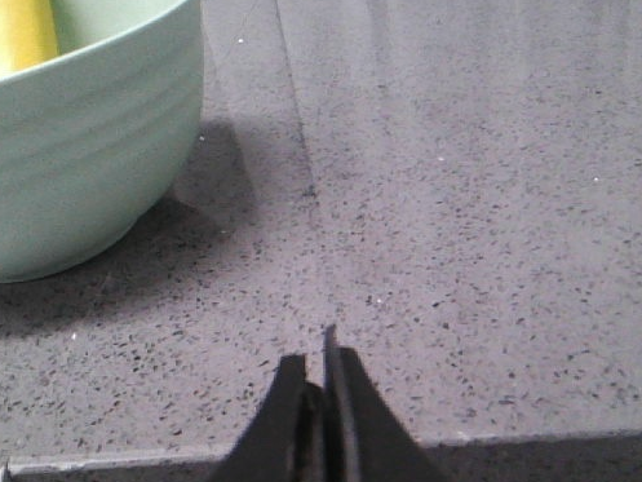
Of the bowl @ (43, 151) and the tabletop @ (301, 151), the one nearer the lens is the bowl.
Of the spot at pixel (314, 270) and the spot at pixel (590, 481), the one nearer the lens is the spot at pixel (590, 481).
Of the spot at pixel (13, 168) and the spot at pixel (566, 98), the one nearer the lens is the spot at pixel (13, 168).
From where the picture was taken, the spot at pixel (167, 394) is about 20.8 centimetres away.
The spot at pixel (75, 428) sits 20.2 centimetres from the camera.
